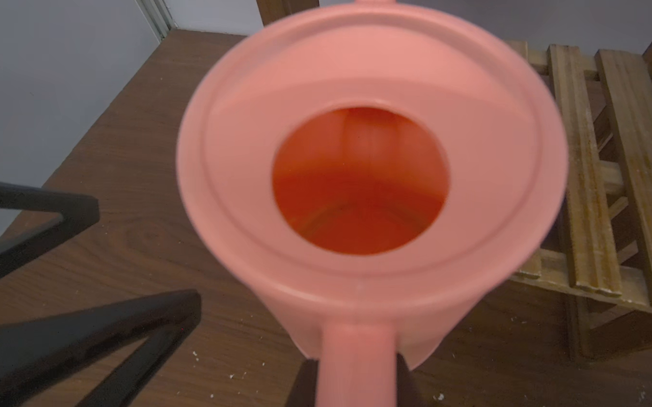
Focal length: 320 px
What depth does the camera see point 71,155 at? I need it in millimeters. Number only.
494
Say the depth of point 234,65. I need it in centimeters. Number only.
8.7
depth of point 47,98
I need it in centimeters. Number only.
47.4
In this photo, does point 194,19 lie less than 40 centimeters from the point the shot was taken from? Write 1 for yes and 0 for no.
0
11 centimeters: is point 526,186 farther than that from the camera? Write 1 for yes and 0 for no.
0
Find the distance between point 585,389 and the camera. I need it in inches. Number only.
10.8
